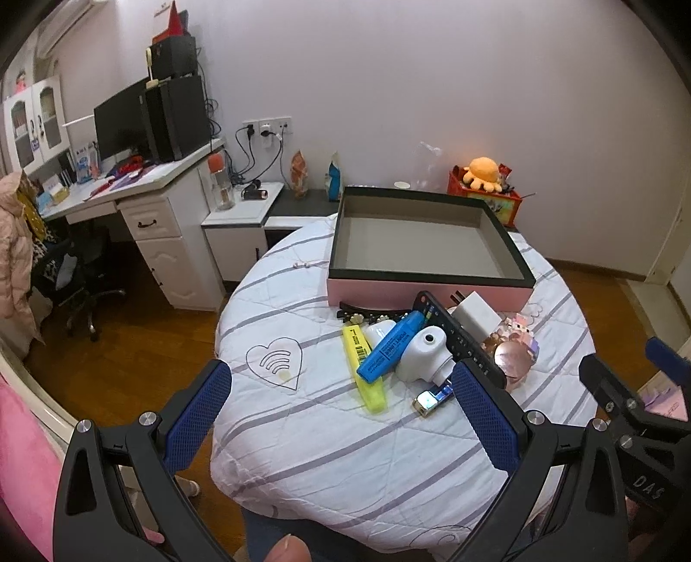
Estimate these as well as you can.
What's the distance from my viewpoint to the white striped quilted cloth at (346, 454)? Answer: 21.1 cm
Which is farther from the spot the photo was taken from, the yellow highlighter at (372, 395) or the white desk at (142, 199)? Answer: the white desk
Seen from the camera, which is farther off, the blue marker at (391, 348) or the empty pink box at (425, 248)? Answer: the empty pink box
